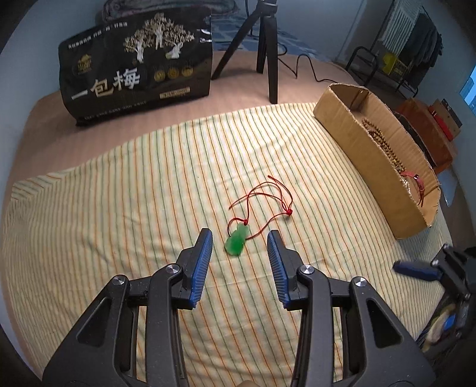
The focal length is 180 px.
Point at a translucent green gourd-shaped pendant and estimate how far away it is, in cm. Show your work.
Position in the image: (235, 242)
Edge pixels: (229, 255), (243, 224)
Size in the image = sqrt((243 - 229)**2 + (255 - 224)**2) = 34 px
Physical size ~ 3.2 cm
Distance = focal length * physical size / size in the image = 180 * 3.2 / 34 = 16.9 cm
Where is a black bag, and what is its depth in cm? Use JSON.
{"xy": [148, 59], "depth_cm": 18.3}
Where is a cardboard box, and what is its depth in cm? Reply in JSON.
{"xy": [341, 109], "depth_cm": 21.3}
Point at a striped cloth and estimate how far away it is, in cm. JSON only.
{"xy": [124, 211], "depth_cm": 16.2}
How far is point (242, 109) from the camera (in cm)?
25.1
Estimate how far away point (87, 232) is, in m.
0.141
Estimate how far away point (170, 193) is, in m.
0.180
